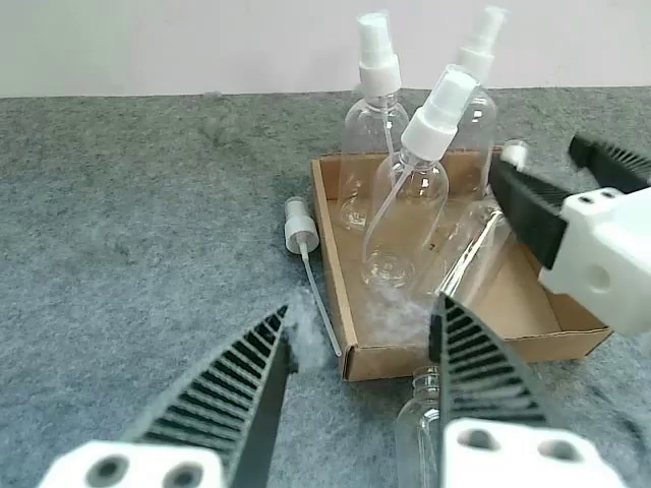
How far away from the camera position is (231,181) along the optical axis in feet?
1.211

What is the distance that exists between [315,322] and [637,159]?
0.636 feet

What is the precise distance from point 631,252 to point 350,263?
0.191 m

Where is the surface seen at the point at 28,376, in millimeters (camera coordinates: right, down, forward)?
(-165, 75, 257)

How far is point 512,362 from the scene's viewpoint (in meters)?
0.097

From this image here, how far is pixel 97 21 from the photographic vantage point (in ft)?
1.265

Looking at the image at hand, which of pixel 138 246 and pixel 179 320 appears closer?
pixel 179 320

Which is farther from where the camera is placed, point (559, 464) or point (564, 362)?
point (564, 362)

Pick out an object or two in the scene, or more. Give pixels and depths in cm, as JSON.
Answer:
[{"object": "uncapped bottle", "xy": [423, 438], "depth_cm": 25.1}]

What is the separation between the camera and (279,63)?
0.431 meters

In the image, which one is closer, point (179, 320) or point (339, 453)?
point (339, 453)

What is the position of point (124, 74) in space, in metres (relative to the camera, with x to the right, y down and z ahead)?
(-0.182, -0.153, 0.421)

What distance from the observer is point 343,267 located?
12.67 inches

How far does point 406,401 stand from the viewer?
10.39 inches

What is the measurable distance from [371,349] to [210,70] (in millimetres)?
315

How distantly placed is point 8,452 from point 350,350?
183mm

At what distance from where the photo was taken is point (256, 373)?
105 mm

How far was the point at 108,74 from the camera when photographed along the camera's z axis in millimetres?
419
